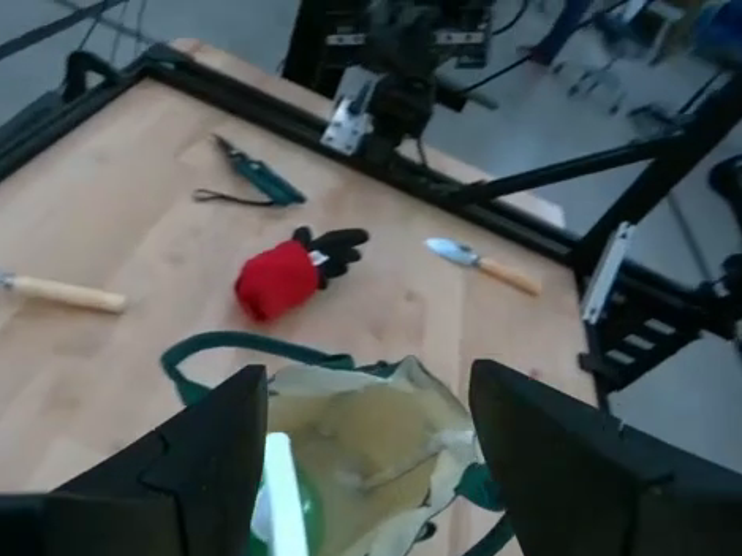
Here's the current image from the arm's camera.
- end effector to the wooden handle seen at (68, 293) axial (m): 0.33
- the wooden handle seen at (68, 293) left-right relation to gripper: left
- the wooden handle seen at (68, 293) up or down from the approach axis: down
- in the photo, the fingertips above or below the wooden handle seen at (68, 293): below
